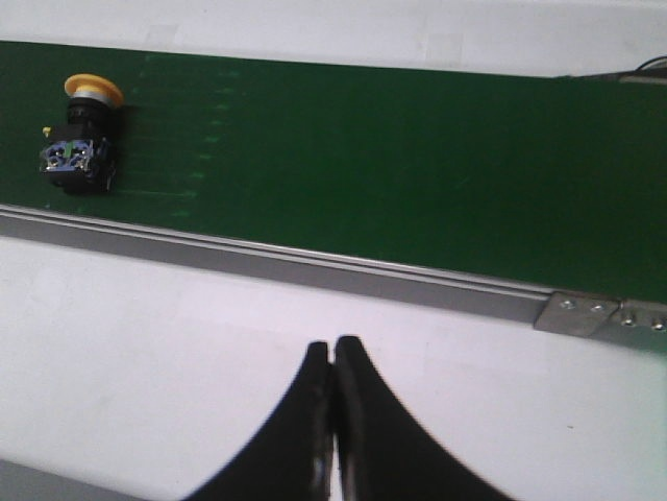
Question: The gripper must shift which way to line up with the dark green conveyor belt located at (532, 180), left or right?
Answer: Right, no doubt.

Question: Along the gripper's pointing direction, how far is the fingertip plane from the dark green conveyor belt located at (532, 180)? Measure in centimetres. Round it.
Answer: The dark green conveyor belt located at (532, 180) is 21 cm ahead.

